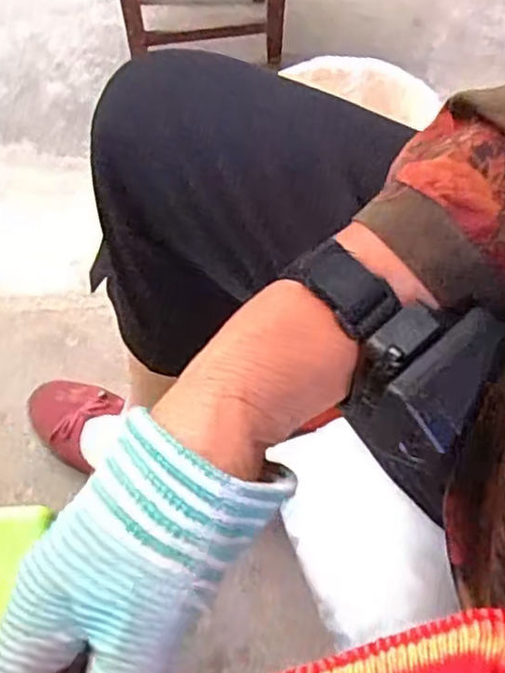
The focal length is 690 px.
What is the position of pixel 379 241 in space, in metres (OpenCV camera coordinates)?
(0.054, -0.041, 0.291)

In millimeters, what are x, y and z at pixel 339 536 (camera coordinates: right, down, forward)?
(54, 118, 442)

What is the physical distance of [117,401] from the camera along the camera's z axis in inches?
32.64

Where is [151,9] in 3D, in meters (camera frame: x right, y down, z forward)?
(-0.204, -0.655, 1.322)

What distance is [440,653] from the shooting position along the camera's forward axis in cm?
26.9

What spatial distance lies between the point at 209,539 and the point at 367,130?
0.912 ft

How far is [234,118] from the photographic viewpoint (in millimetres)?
428

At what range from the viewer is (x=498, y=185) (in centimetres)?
28.9

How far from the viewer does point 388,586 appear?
415 mm

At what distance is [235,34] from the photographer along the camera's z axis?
117.0cm

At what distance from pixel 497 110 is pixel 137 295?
33.0cm

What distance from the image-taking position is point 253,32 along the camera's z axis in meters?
1.169

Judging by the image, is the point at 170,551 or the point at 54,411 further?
the point at 54,411

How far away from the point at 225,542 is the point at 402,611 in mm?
197

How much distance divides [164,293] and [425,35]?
3.283ft

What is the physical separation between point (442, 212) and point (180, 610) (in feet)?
0.582

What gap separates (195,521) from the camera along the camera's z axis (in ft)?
0.806

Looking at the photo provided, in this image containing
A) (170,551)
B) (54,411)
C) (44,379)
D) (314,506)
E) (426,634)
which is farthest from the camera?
(44,379)

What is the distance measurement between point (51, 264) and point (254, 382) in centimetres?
78.0

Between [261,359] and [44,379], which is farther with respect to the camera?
[44,379]

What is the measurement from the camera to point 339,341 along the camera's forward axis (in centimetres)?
28.1

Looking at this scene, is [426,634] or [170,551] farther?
[426,634]

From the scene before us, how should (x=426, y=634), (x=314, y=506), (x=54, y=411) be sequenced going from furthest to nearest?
(x=54, y=411)
(x=314, y=506)
(x=426, y=634)
